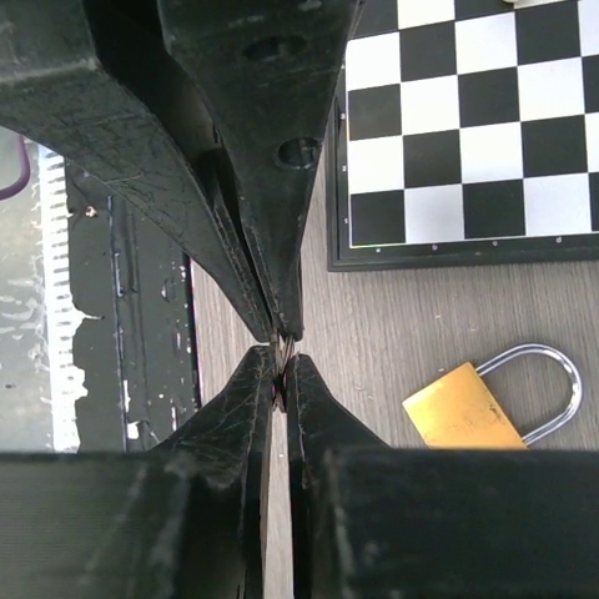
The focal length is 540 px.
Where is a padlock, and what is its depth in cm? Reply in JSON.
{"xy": [454, 412], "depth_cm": 33.0}
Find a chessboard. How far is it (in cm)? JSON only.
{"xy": [562, 130], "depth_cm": 31.9}
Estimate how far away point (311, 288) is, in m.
0.38
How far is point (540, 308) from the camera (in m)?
0.34
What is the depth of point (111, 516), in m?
0.03
